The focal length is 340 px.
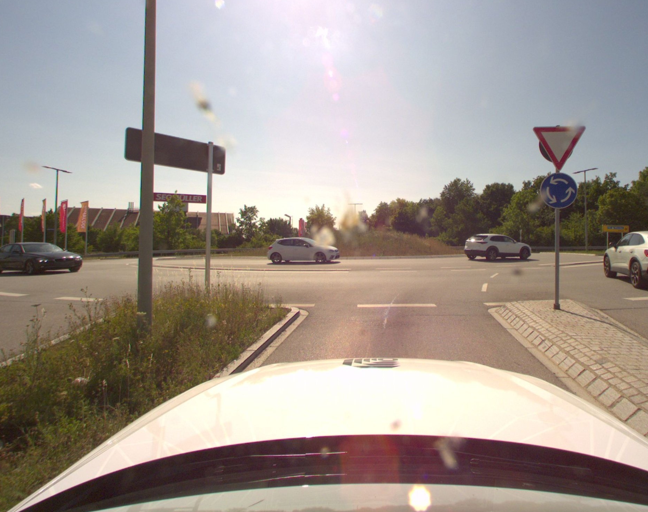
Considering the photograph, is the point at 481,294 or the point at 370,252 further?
the point at 370,252

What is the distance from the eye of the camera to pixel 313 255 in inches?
740

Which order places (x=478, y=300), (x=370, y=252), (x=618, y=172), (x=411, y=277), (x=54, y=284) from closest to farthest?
(x=478, y=300) → (x=411, y=277) → (x=54, y=284) → (x=370, y=252) → (x=618, y=172)

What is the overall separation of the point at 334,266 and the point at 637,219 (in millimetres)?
46134

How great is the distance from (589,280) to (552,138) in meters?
6.97

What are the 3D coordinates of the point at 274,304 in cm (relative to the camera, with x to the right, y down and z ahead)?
(-98, 97, 729)

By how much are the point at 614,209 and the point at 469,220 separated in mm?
19614

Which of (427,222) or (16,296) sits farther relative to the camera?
(427,222)

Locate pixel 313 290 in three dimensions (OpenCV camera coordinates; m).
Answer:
(-0.24, 0.89, 9.19)

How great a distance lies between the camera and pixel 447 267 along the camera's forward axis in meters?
14.8

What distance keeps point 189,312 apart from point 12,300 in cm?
718

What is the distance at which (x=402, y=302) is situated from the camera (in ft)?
23.3

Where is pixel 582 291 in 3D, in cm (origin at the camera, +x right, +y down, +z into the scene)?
(648, 89, 783)

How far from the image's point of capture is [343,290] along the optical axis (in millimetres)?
8787

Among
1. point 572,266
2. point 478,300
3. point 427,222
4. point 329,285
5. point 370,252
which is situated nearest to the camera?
point 478,300

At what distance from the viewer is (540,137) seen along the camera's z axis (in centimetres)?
515

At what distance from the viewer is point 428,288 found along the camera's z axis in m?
8.83

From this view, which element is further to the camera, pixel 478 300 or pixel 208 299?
pixel 478 300

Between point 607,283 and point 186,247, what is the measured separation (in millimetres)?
54720

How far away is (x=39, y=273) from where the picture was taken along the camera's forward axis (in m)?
17.3

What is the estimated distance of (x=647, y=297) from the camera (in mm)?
6874

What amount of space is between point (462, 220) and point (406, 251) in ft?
111

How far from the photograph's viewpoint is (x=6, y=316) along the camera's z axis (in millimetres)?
7441
